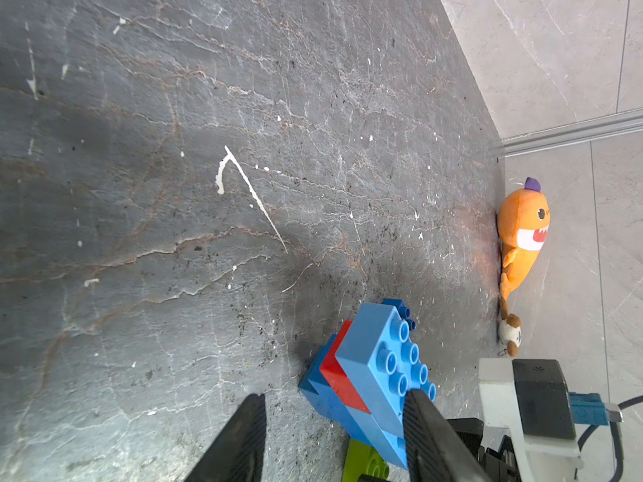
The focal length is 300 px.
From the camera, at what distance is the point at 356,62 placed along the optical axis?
0.266 metres

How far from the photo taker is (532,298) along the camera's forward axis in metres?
0.706

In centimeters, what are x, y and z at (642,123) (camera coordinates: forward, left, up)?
(62.3, -69.4, 23.8)

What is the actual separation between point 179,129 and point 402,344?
0.475 feet

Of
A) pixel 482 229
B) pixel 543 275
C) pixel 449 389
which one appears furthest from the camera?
pixel 543 275

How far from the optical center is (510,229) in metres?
0.611

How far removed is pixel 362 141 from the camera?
0.268 m

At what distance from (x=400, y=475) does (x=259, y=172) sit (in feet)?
0.956

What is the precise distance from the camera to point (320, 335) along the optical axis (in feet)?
0.706

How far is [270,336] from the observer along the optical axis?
0.184 metres

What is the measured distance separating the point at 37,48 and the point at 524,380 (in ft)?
0.849

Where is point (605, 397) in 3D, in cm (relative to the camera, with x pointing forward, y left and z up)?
(59.1, -57.8, -29.9)

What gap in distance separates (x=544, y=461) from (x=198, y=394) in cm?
20.7

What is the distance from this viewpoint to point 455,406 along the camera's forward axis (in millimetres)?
410

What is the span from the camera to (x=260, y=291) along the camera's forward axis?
0.589ft

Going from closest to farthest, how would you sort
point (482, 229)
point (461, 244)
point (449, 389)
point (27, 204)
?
1. point (27, 204)
2. point (449, 389)
3. point (461, 244)
4. point (482, 229)

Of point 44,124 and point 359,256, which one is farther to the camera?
point 359,256

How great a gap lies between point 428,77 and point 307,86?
25.1cm

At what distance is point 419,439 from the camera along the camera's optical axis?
0.080m

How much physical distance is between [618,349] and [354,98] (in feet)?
2.427

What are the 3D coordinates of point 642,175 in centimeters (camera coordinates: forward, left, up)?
(61.9, -68.9, 13.1)

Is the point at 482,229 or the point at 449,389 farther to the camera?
the point at 482,229
